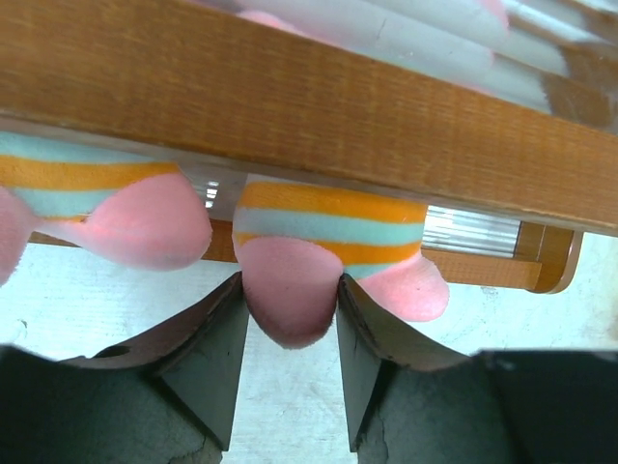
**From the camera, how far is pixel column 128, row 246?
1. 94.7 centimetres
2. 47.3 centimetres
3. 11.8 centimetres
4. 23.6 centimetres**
3. 11.8 centimetres

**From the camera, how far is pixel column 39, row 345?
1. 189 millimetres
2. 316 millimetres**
1. 189 millimetres

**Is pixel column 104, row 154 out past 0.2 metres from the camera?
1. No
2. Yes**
1. No

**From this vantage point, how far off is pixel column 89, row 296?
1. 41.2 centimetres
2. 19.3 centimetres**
2. 19.3 centimetres

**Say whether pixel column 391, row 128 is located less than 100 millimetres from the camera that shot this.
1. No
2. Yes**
2. Yes

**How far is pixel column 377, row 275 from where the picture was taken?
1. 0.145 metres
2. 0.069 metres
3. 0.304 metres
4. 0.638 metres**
1. 0.145 metres

